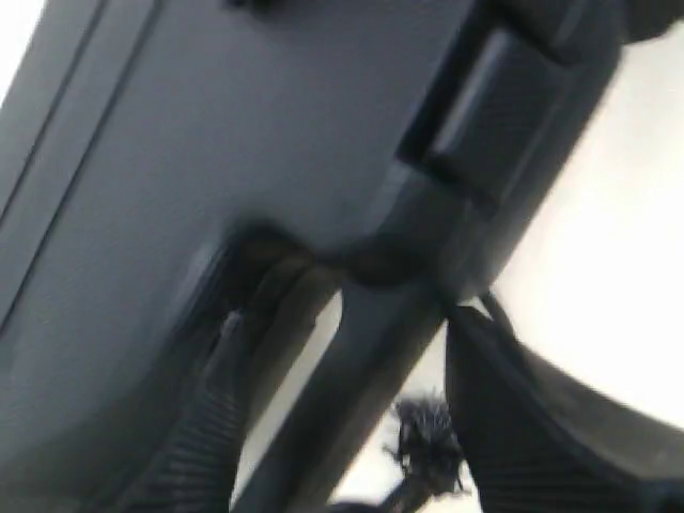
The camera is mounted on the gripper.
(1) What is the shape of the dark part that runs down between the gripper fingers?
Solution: It is a long, straight bar shape.
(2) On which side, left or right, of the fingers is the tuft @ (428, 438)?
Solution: right
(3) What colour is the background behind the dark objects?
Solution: White or very pale
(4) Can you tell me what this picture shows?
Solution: It is a blurry close-up of a large dark grey object with a bar-like part, with dark gripper fingers at the bottom and a small bristly tuft against a pale background.
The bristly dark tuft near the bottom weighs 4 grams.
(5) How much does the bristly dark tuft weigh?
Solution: 4 grams
